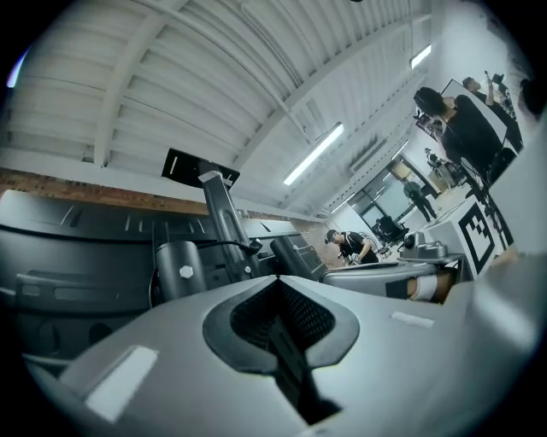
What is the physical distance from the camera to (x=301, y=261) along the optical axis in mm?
254

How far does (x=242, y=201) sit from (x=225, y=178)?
5.487 feet

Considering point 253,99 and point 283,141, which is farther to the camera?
point 283,141

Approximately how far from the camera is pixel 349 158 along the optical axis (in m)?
2.823

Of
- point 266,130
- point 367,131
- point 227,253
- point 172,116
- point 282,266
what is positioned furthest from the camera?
point 367,131

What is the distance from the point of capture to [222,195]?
28.9 cm

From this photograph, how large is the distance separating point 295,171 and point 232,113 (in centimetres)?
105.7

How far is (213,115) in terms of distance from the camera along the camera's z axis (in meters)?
1.022

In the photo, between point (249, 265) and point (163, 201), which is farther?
point (163, 201)

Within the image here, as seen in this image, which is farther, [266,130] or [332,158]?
[332,158]

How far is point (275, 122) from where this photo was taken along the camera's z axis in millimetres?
1285

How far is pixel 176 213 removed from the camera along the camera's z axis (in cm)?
31.3

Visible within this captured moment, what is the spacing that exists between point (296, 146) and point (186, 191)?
65.96 inches

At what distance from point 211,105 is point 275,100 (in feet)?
2.045

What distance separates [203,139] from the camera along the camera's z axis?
116.4cm

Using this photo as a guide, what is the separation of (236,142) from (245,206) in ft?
3.086

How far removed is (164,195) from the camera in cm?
100.2

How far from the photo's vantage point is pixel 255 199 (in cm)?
241.5

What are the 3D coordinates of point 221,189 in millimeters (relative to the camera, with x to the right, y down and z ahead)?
(-131, -68, 302)

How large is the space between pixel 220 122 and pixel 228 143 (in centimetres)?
27.7

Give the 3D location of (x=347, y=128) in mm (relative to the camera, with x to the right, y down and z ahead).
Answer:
(1419, -1728, 2039)

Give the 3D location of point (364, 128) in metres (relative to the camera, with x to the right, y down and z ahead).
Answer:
(1.904, -1.876, 2.095)

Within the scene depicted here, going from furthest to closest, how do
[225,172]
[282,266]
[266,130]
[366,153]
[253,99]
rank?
[366,153] > [266,130] > [253,99] > [225,172] > [282,266]
